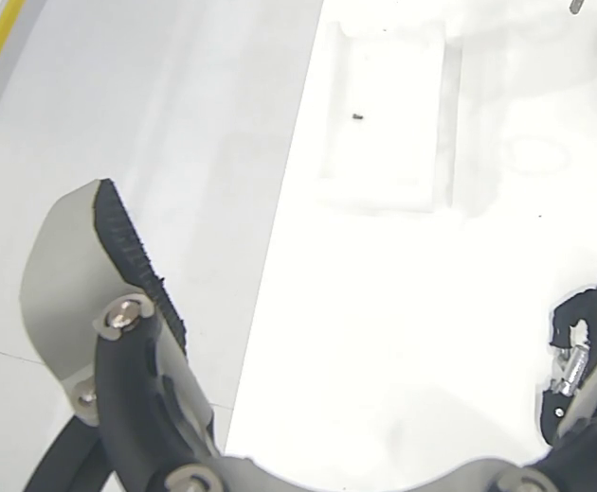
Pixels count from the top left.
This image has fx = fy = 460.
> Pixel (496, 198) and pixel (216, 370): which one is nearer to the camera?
pixel (496, 198)
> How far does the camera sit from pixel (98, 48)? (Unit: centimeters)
167.4 centimeters
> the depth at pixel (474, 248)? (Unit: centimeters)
51.6 centimeters
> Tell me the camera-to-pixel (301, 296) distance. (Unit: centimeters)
56.6 centimeters
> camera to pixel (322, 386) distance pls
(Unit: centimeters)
53.5 centimeters
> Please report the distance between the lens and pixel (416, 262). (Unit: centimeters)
53.4 centimeters
